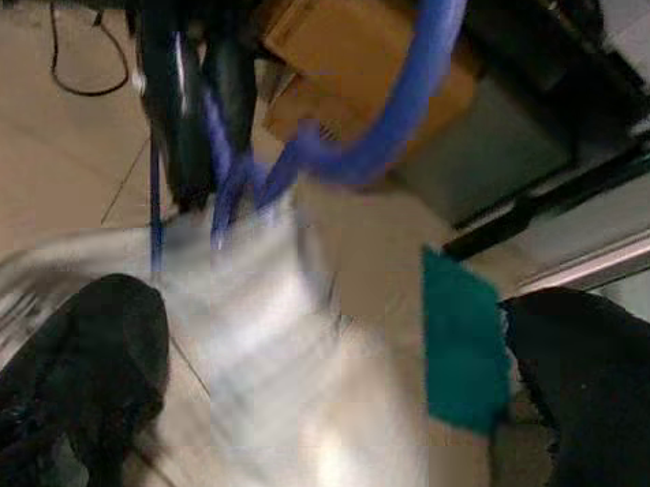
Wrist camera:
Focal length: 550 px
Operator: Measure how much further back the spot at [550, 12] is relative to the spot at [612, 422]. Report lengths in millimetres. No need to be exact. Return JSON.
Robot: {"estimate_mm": 919}
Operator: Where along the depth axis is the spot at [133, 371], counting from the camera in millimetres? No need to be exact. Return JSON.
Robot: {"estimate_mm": 83}
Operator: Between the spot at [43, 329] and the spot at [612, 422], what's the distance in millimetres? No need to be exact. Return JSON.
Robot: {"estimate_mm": 81}
